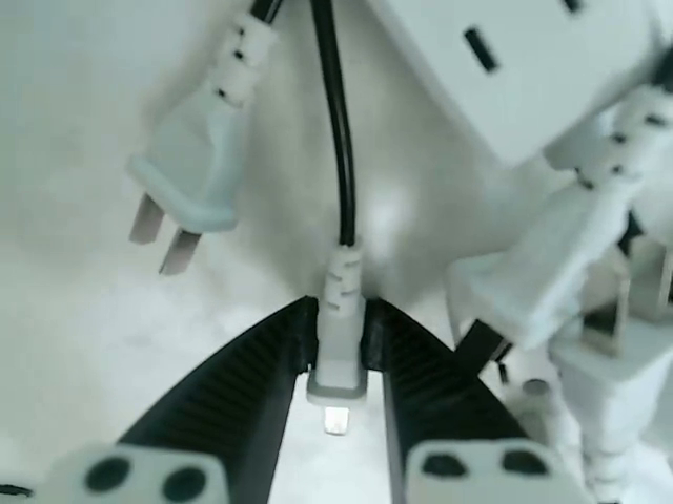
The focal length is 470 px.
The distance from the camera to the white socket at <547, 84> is seven centimetres.
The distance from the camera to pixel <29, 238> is twelve centimetres.
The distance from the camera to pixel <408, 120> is nine centimetres.
